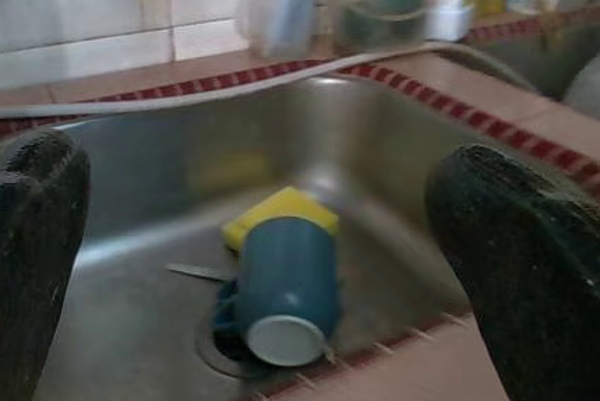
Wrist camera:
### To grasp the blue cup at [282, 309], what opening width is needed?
Approximately 3.2 in.

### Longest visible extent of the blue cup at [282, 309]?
Approximately 4.5 in.

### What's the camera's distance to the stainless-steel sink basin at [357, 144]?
Approximately 22.5 in.

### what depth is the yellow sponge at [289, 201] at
Approximately 22.6 in.

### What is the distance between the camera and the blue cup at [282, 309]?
Approximately 15.9 in.

